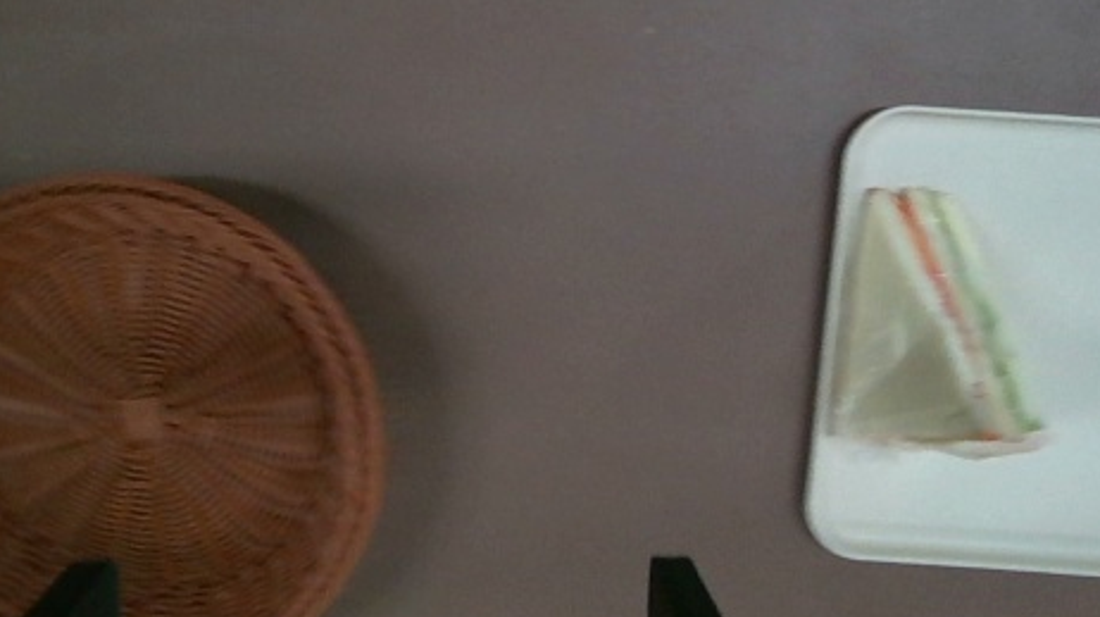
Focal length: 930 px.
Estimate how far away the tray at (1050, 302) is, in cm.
54.2
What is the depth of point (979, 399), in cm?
50.4
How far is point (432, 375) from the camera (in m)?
0.543
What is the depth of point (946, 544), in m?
0.539
